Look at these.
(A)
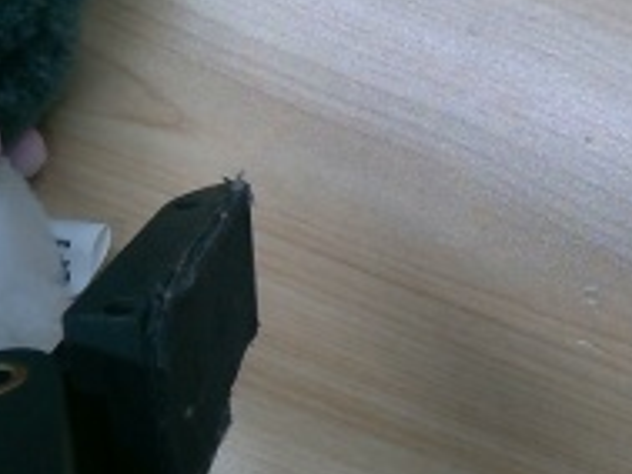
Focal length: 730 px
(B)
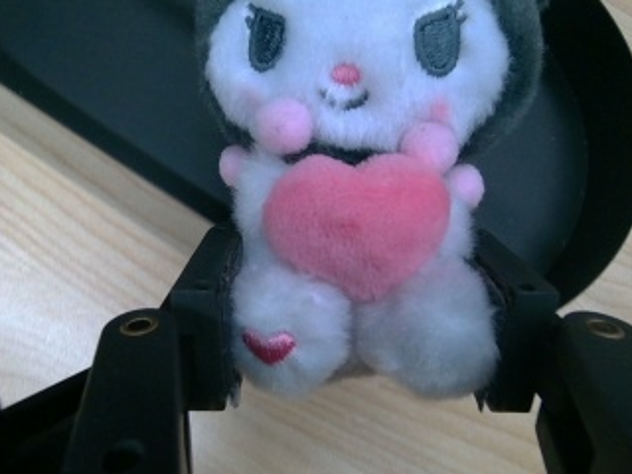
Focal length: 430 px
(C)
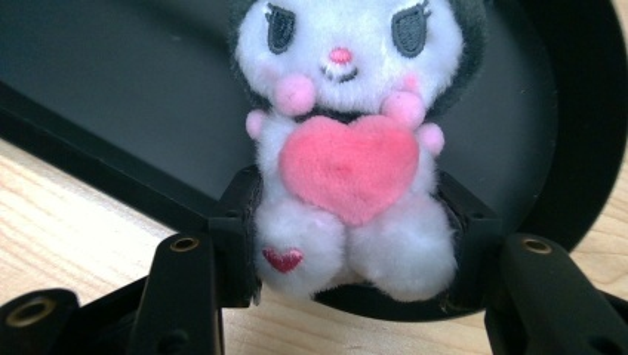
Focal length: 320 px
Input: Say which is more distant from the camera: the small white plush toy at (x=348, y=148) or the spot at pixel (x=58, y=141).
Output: The spot at pixel (x=58, y=141).
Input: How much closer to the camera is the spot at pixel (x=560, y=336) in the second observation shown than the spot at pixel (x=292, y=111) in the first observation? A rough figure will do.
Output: 8 cm.
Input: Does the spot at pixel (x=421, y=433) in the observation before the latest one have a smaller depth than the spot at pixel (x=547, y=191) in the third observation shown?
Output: No.
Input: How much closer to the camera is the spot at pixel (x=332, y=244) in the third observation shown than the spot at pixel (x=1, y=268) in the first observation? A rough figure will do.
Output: 4 cm.
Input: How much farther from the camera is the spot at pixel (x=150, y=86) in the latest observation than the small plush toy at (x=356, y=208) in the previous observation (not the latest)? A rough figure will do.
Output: 6 cm.
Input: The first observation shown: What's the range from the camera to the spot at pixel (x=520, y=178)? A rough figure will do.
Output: 14 cm.
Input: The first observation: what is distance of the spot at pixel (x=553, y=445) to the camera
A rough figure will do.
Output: 13 cm.
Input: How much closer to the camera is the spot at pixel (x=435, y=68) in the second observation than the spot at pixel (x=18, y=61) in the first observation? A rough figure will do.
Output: 5 cm.
